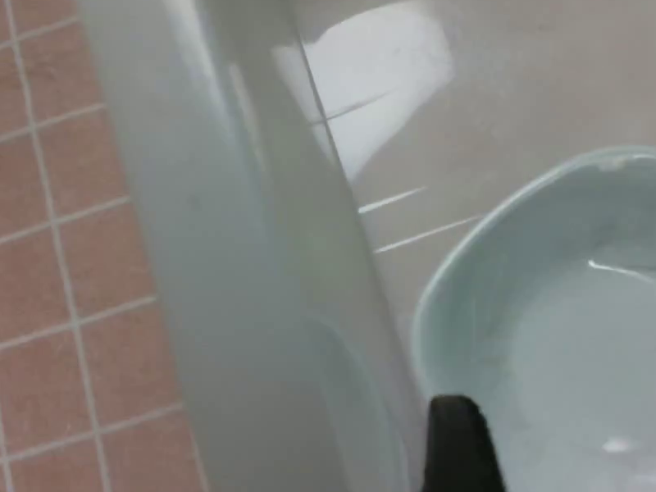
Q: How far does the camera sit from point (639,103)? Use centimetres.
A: 28.5 cm.
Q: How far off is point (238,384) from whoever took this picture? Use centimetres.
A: 14.9 cm.
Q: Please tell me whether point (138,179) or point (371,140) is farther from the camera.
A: Point (371,140).
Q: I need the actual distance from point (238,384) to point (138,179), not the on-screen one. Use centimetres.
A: 4.9 cm.
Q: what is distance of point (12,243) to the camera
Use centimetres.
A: 32.6 cm.
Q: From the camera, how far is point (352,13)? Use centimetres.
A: 32.3 cm.
